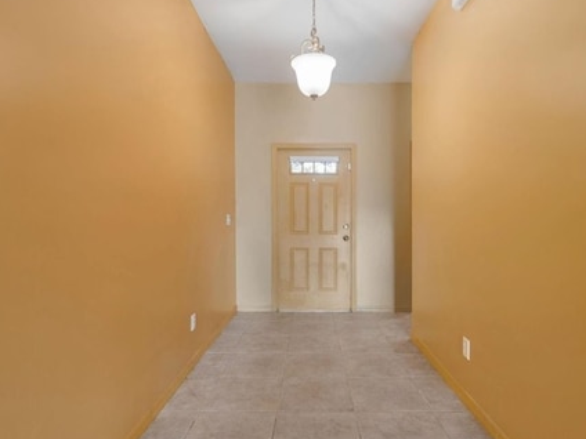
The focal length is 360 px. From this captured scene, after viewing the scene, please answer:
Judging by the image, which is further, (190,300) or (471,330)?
(190,300)

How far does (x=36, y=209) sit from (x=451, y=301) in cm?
229

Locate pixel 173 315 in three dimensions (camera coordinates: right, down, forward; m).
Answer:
(-0.77, 0.63, 2.35)

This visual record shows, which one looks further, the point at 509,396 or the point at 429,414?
the point at 429,414

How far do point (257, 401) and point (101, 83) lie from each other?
1.91m

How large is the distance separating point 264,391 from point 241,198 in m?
2.55

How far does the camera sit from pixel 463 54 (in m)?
2.18

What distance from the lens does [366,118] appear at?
14.3ft

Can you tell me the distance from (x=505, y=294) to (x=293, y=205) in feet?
9.76

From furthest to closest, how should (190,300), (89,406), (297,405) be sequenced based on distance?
1. (190,300)
2. (297,405)
3. (89,406)

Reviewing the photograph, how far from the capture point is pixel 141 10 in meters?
1.93

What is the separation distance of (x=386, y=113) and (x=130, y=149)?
334 centimetres

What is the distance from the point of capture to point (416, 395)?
223 cm

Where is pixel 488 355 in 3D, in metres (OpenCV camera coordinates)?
(1.04, 0.72, 1.83)

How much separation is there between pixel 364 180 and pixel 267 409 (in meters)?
2.95

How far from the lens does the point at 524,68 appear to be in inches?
60.9

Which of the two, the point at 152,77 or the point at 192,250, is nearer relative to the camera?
the point at 152,77

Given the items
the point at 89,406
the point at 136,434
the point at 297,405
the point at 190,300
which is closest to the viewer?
the point at 89,406

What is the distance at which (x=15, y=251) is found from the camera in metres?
1.08

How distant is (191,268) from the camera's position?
107 inches

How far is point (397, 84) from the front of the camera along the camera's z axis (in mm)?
4343

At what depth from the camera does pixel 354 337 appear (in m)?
3.41

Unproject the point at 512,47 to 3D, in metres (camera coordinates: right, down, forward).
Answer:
(1.02, -0.80, 1.64)
